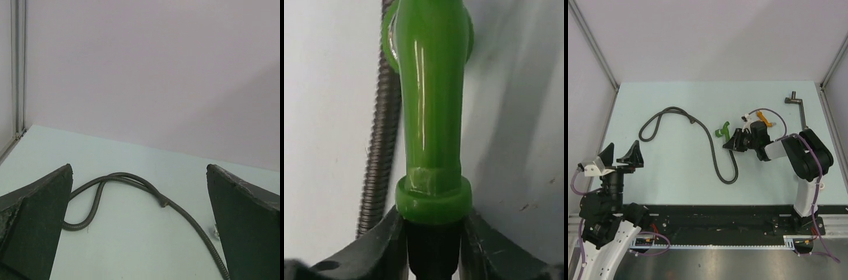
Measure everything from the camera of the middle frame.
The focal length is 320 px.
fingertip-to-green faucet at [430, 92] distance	6.9 centimetres.
